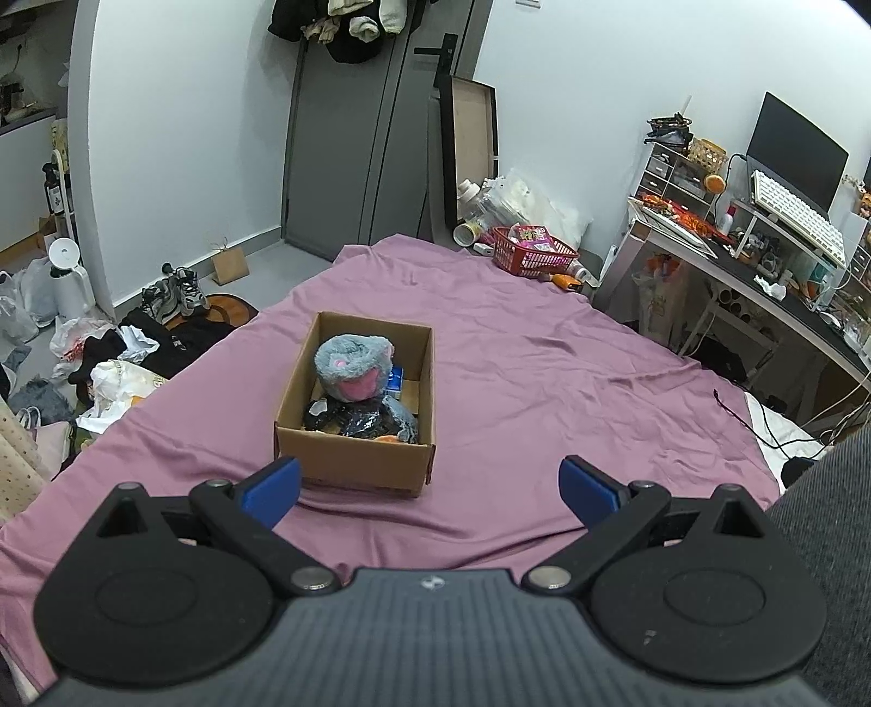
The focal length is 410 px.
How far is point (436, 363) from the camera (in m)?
0.61
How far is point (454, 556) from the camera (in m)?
0.38
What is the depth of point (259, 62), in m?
1.13
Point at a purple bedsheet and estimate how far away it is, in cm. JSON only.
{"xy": [545, 381], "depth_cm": 61.2}
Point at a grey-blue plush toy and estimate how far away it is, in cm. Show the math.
Position in the image: (353, 367)
Endpoints: (314, 366), (390, 371)
Span in pixels = sqrt((390 - 314)^2 + (371 - 366)^2) = 76 px
True span ≈ 9.0 cm
Depth = focal length * true span / span in pixels = 410 * 9.0 / 76 = 48.6 cm
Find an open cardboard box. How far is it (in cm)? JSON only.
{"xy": [356, 465], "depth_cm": 38.7}
